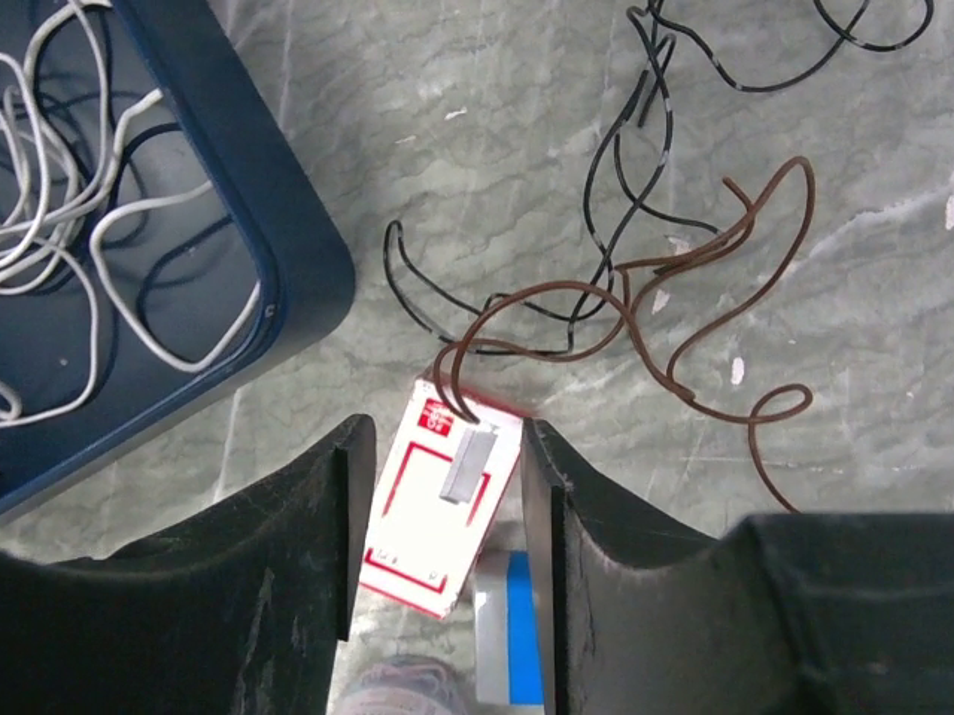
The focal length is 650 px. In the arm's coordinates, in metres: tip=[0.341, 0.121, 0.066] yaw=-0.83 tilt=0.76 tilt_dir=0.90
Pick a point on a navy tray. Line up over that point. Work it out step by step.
Navy tray: pixel (190, 252)
Where the gripper would land: (475, 400)
Gap right in the image ~ -0.096 m
Gap up in the image ~ 0.045 m
Image right, in the arm's axes = (cos(yaw), sin(yaw)) = (cos(-0.83), sin(-0.83)) = (0.675, -0.738)
Image up, in the arm's axes = (-sin(yaw), cos(yaw)) = (0.738, 0.675)
Move = gap right * image right + gap up * image up = -0.096 * (0.675, -0.738) + 0.045 * (0.738, 0.675) = (-0.032, 0.101) m
Target = tip + move = (0.341, 0.121) + (-0.032, 0.101) = (0.309, 0.222) m
Distance to move = sqrt((-0.032)**2 + 0.101**2) = 0.106 m
Lined up already (within 0.02 m)? 0.106 >= 0.02, so no
